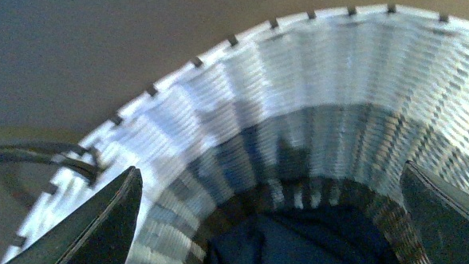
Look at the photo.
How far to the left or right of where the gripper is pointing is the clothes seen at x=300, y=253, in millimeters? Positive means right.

80

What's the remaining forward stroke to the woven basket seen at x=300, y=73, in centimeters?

21.0

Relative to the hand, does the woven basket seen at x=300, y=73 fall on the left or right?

right

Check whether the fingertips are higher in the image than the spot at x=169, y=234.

yes

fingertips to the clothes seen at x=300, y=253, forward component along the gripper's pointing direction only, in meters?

0.200

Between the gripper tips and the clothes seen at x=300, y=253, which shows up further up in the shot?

the gripper tips

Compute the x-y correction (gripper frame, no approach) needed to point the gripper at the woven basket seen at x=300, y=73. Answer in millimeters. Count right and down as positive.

54, 64

